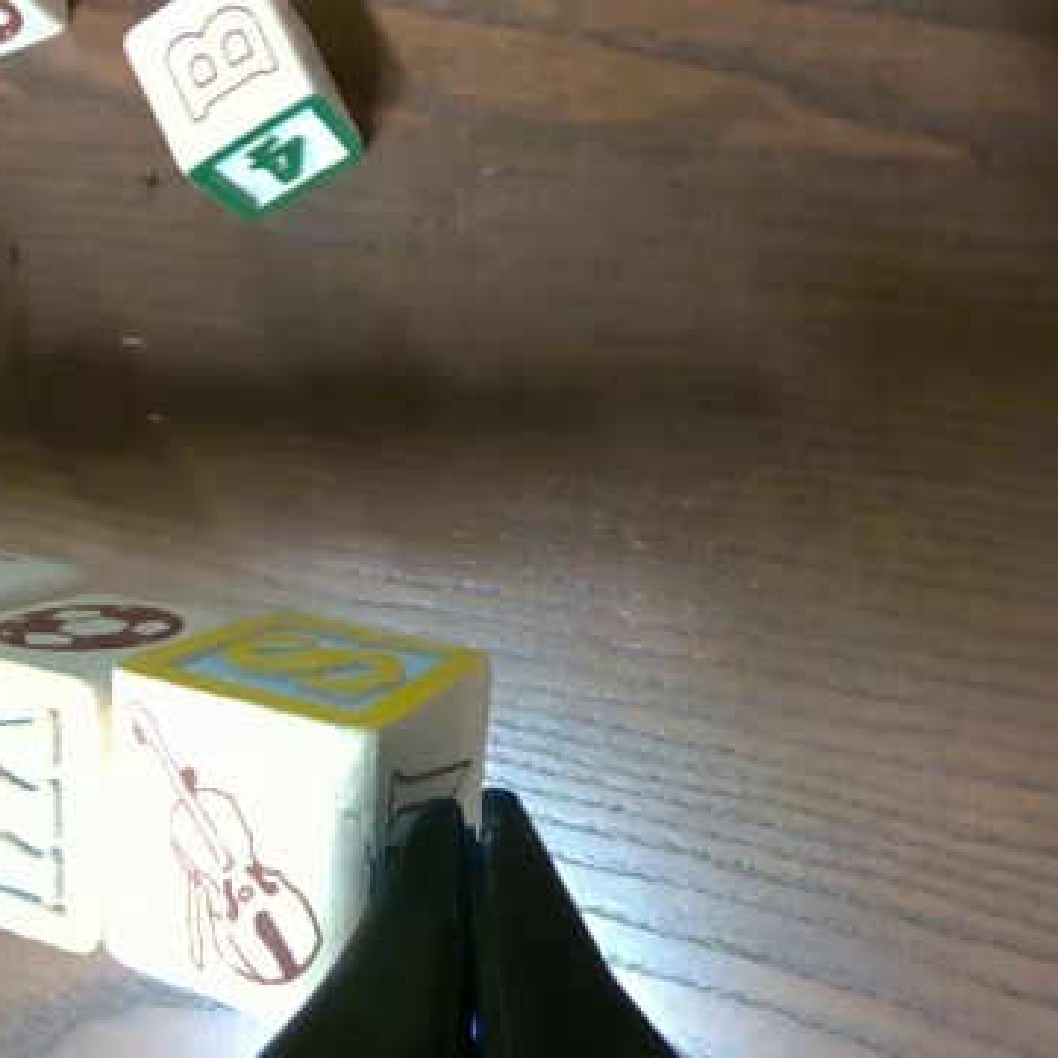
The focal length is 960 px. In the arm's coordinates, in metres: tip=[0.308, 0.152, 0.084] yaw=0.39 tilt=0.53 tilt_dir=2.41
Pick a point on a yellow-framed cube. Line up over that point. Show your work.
Yellow-framed cube: pixel (260, 794)
Spot straight below the gripper: (564, 725)
Error right in the picture ≈ -0.013 m
Error up in the picture ≈ 0.012 m (measured parallel to the ground, though from here the point appears below the landing spot)
Picture right, in the arm's axes = (cos(yaw), sin(yaw)) = (cos(0.39), sin(0.39)) = (0.925, 0.380)
Picture up, in the arm's axes = (-sin(yaw), cos(yaw)) = (-0.380, 0.925)
Move = error right * picture right + error up * picture up = -0.013 * (0.925, 0.380) + 0.012 * (-0.380, 0.925) = (-0.017, 0.006) m
Target = tip + move = (0.308, 0.152) + (-0.017, 0.006) = (0.291, 0.158) m
Distance to move = sqrt((-0.017)^2 + 0.006^2) = 0.018 m
Lined up already (within 0.02 m)? 0.018 < 0.02, so yes
